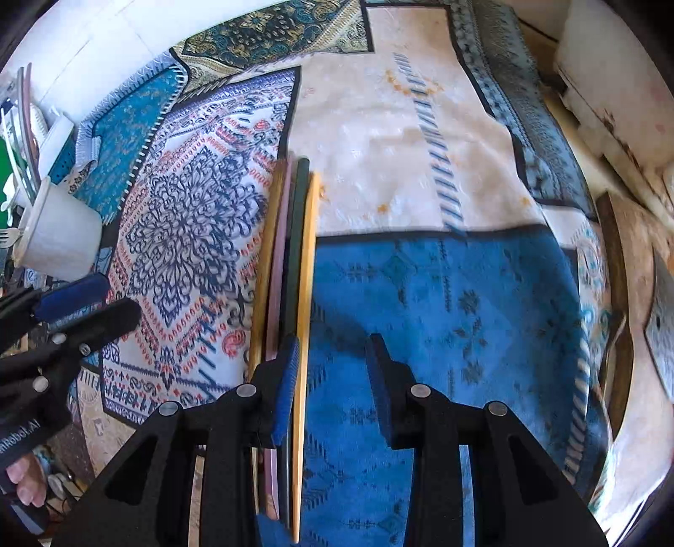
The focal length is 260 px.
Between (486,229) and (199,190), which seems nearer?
(486,229)

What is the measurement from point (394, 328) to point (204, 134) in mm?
218

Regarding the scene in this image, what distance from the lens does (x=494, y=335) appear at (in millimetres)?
114

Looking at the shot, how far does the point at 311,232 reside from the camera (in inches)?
5.53

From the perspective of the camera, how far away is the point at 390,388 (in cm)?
8.0

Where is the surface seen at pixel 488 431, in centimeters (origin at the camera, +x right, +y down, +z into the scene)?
(4.7, 4.5, 5.6)

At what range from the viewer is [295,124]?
167 millimetres

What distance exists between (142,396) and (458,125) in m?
0.299

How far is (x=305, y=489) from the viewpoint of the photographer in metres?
0.108

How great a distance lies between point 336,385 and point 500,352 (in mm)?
87

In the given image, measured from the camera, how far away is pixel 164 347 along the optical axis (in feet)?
0.469

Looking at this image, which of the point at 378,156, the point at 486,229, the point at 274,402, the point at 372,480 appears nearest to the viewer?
the point at 274,402

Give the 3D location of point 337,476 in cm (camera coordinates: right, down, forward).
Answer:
(0.4, 10.5, 10.8)

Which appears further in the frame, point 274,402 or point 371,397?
point 371,397

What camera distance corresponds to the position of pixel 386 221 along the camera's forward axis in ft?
0.455

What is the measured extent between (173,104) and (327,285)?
0.989 feet

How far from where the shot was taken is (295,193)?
148 millimetres

